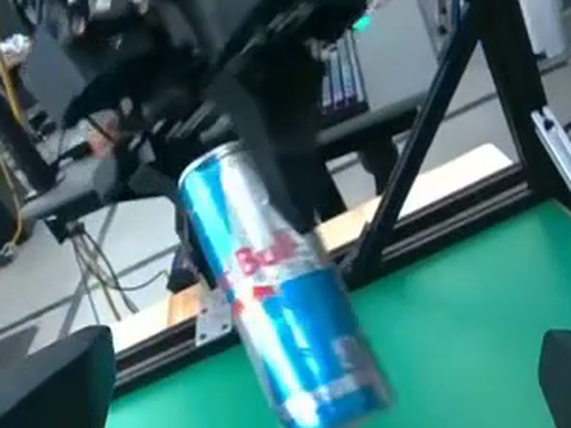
the depth at the blue can near x=288, y=297 (cm)?
Answer:
Looks like 26.2 centimetres.
I want to know how far the point at x=416, y=151 is from the camera. In cm, please.
Answer:
The camera is 64.6 centimetres from the point at x=416, y=151.
Distance of the point at x=12, y=308 from the lens (cm)?
Answer:
Depth: 343.3 centimetres.
I'm checking: the point at x=200, y=233 further than 70 centimetres from the camera?
Answer:
Nope
Could you estimate how far the point at x=481, y=130 is from the camera (cm)?
Answer:
Approximately 259.5 centimetres.
Find the distance between the point at x=566, y=361 and the camera. In cm, please.
Answer:
9.8 centimetres.
Is the point at x=139, y=34 nearer to the point the photo was taken from than the point at x=496, y=267?
Answer:
Yep
